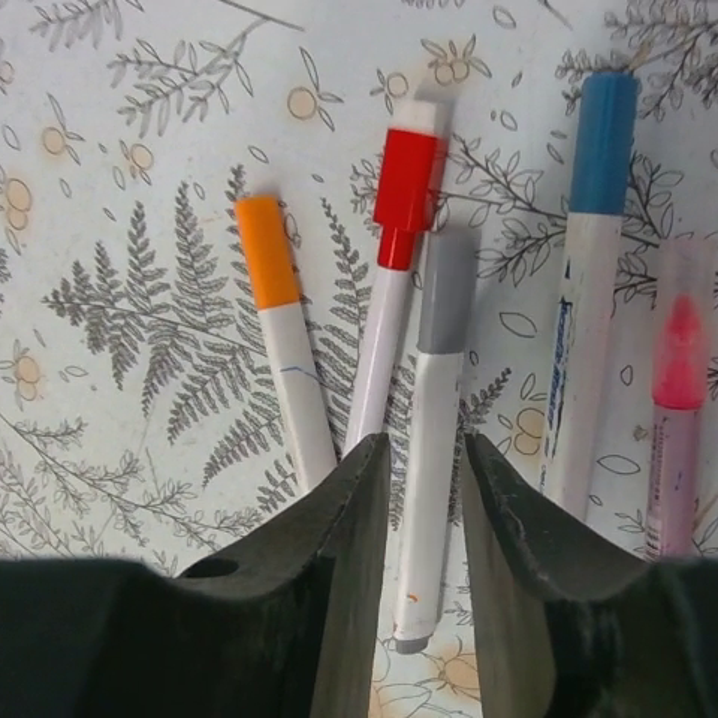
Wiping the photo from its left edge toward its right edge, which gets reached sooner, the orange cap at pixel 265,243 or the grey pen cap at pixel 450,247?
the orange cap

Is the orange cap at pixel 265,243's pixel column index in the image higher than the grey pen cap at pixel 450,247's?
no

